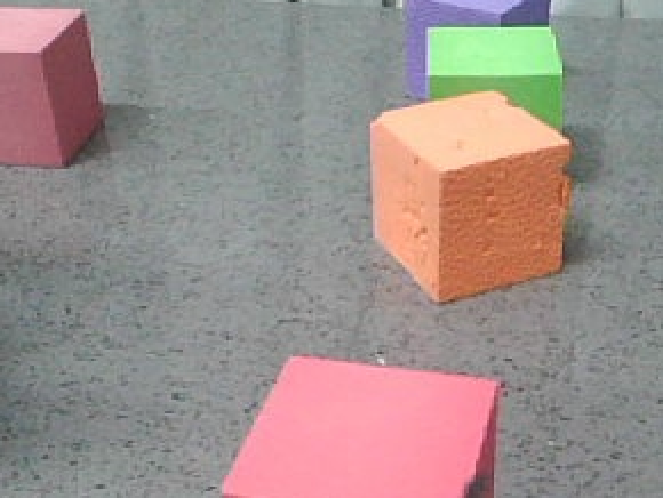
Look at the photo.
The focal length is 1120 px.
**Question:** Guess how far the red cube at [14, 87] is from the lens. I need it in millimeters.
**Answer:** roughly 564 mm

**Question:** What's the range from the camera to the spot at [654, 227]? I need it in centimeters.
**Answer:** roughly 50.6 cm

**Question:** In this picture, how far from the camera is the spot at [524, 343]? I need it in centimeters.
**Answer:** roughly 43.2 cm

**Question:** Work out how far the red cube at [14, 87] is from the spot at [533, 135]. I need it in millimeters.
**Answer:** roughly 260 mm

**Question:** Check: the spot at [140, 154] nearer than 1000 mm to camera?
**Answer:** yep

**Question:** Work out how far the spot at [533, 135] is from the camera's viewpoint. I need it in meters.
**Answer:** roughly 0.452 m

